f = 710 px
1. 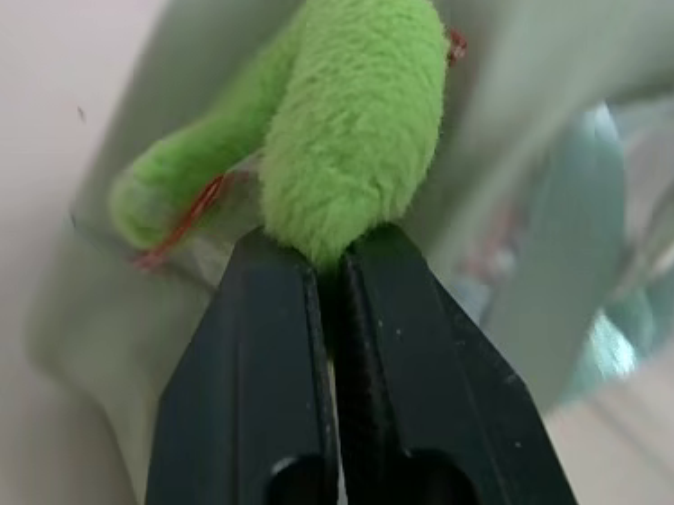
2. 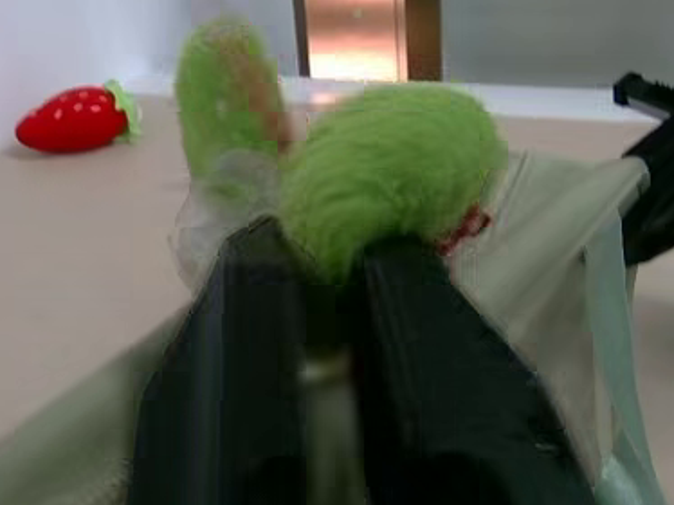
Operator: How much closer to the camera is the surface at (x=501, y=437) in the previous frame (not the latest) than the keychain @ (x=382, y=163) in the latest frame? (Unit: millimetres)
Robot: 20 mm
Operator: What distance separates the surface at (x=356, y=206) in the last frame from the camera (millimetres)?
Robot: ~81 mm
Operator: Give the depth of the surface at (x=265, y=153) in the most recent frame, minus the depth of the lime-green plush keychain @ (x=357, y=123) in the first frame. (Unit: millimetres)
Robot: 31 mm
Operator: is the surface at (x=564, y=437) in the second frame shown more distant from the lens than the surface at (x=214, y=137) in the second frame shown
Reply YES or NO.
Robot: NO
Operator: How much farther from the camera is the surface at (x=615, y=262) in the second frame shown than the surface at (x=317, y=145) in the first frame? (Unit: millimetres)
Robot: 118 mm
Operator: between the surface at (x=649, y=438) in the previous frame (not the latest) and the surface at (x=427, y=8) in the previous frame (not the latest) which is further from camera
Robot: The surface at (x=649, y=438) in the previous frame (not the latest)
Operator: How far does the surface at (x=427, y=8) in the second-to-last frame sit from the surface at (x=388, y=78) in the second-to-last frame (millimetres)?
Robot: ~18 mm
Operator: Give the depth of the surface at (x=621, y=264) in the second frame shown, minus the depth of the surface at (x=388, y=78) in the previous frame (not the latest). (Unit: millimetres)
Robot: 118 mm
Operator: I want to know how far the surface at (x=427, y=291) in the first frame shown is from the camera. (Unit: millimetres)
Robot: ~75 mm
